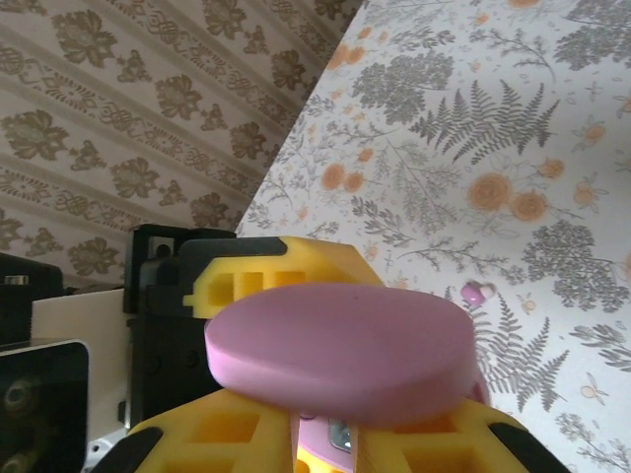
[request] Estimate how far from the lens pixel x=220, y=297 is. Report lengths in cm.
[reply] Maybe 12 centimeters.
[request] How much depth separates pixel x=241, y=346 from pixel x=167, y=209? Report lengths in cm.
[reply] The gap is 57 centimeters.
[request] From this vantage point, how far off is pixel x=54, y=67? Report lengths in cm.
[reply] Approximately 48 centimeters.
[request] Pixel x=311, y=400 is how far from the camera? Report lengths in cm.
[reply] Roughly 6 centimeters from the viewpoint.
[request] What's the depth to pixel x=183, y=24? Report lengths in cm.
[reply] That's 55 centimeters.
